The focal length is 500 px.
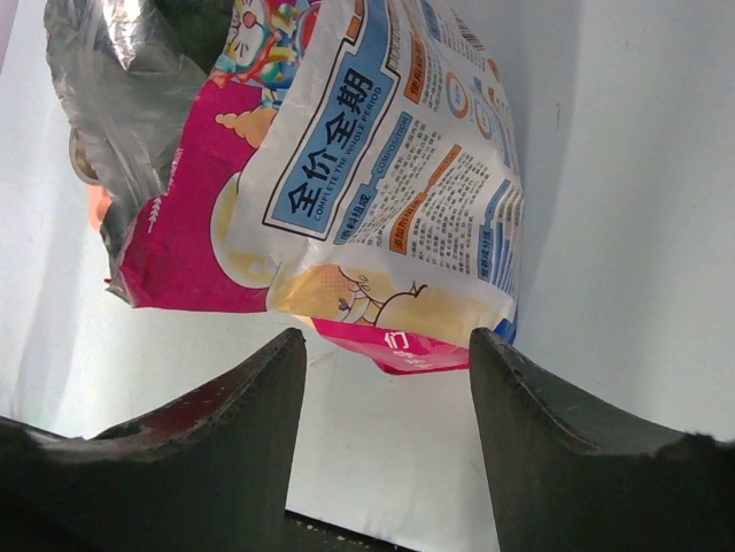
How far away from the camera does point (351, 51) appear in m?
0.19

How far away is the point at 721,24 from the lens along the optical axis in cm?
38.8

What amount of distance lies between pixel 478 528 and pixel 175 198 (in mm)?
363

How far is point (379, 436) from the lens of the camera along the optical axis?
0.45 metres

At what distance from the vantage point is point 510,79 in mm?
455

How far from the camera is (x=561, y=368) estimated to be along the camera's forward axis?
39.7cm

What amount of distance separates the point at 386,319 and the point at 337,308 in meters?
0.03

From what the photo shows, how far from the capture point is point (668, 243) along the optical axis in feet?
1.24

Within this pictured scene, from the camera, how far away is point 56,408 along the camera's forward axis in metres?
0.63

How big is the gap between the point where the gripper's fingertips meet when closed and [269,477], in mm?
57

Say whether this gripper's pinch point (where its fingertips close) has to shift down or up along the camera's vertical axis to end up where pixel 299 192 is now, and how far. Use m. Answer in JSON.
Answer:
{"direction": "up", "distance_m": 0.053}

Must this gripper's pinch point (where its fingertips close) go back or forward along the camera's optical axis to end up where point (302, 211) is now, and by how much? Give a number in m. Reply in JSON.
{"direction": "forward", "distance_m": 0.067}

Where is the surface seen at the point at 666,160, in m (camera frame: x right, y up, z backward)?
(0.243, 0.094, -0.388)

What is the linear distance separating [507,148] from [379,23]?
0.457 feet

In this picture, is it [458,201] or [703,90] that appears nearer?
[458,201]

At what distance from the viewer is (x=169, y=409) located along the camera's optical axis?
3.46 inches

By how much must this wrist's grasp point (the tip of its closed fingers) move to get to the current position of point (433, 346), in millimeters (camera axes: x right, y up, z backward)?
(36, -26, -156)

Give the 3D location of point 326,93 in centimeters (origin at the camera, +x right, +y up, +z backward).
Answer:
(-1.6, 7.1, -19.3)

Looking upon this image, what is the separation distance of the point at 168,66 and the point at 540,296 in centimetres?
32.1

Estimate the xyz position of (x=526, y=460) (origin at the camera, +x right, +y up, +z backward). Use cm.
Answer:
(2.8, -3.3, -8.6)

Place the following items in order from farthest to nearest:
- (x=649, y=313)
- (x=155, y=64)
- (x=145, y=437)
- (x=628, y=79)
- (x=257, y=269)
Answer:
(x=628, y=79) → (x=649, y=313) → (x=155, y=64) → (x=257, y=269) → (x=145, y=437)

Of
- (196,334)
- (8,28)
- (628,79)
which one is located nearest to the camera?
(628,79)

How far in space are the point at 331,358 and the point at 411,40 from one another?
32.6 centimetres

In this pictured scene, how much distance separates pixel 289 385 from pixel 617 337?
33.6 cm

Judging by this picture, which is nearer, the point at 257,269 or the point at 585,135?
the point at 257,269

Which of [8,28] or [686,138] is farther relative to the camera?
[8,28]

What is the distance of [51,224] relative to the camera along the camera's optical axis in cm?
69.3
